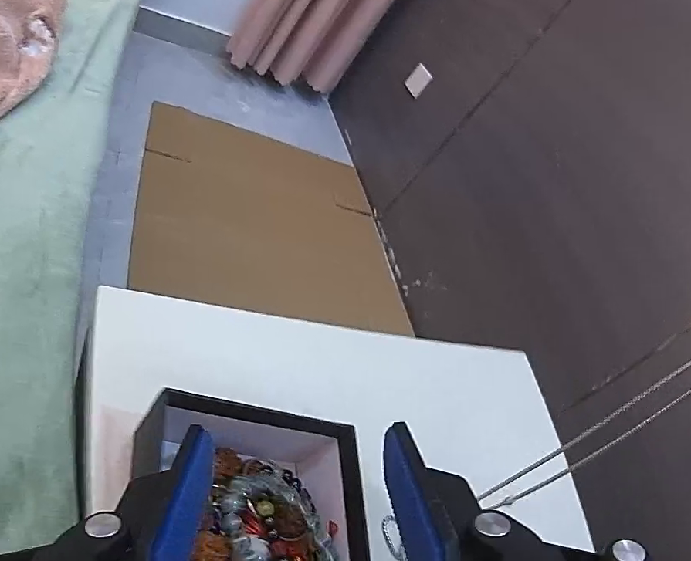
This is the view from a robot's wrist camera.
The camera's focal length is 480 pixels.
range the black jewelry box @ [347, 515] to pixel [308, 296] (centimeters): 85
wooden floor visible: No.
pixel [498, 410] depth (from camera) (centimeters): 43
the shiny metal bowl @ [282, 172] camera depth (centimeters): Not in view.
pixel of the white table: [295, 370]
